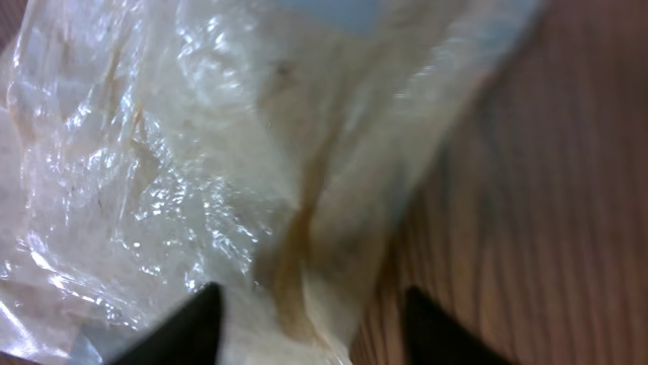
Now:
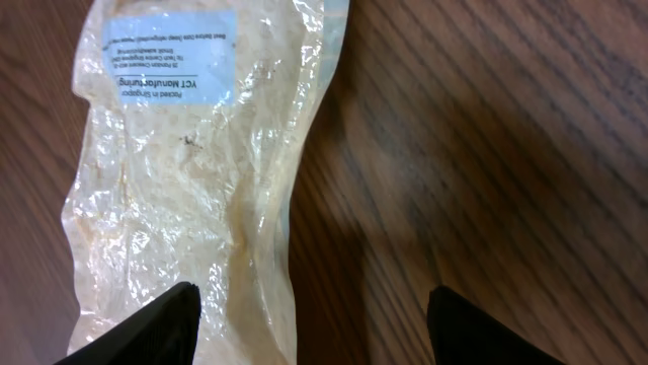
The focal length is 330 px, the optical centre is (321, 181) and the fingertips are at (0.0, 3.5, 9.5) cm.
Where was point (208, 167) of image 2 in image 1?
[295, 111]
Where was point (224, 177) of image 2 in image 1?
[309, 128]
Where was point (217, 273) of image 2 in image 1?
[264, 235]
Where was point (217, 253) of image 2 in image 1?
[270, 215]
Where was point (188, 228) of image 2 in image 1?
[234, 176]
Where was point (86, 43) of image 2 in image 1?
out of view
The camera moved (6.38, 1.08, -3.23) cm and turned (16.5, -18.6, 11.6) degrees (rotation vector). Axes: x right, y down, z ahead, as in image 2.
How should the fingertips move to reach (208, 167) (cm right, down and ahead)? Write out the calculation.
Match in image 1: (295, 111)
Lens distortion: small
With the camera's turn undone = (295, 111) rotated by (-16.5, 18.6, -11.6) degrees = (399, 202)
Disparity in x = 399 − 208 = 191 px
Pixels from centre = 399 − 321 = 78 px
Depth = (focal length × move right − pixels from centre × move ahead) ÷ disparity = (330 × 6.38 − 78 × (-3.23)) ÷ 191 = (2105.4 − (-251.94)) ÷ 191 = 2357.34 ÷ 191 = 12.3 cm
Right of the camera = (x − centre x) × depth ÷ focal length = (208 − 321) × 12.3 ÷ 330 = -4.2 cm
Down from the camera = (y − centre y) × depth ÷ focal length = (167 − 181) × 12.3 ÷ 330 = -0.5 cm
From the fingertips = (right, down, depth) − fingertips = (-4.2, -0.5, 12.3) − (0.0, 3.5, 9.5) = (-4.2, -4.0, 2.8) cm
If I closed now, would that point be between the fingertips? no
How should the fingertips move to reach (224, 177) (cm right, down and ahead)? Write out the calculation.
Match in image 1: (309, 128)
Lens distortion: small
With the camera's turn undone = (309, 128) rotated by (-16.5, 18.6, -11.6) degrees = (418, 216)
Disparity in x = 418 − 224 = 194 px
Pixels from centre = 418 − 321 = 97 px
Depth = (focal length × move right − pixels from centre × move ahead) ÷ disparity = (330 × 6.38 − 97 × (-3.23)) ÷ 194 = (2105.4 − (-313.31)) ÷ 194 = 2418.71 ÷ 194 = 12.5 cm
Right of the camera = (x − centre x) × depth ÷ focal length = (224 − 321) × 12.5 ÷ 330 = -3.7 cm
Down from the camera = (y − centre y) × depth ÷ focal length = (177 − 181) × 12.5 ÷ 330 = -0.2 cm
From the fingertips = (right, down, depth) − fingertips = (-3.7, -0.2, 12.5) − (0.0, 3.5, 9.5) = (-3.7, -3.7, 3.0) cm
If I closed now, would that point be between the fingertips? no
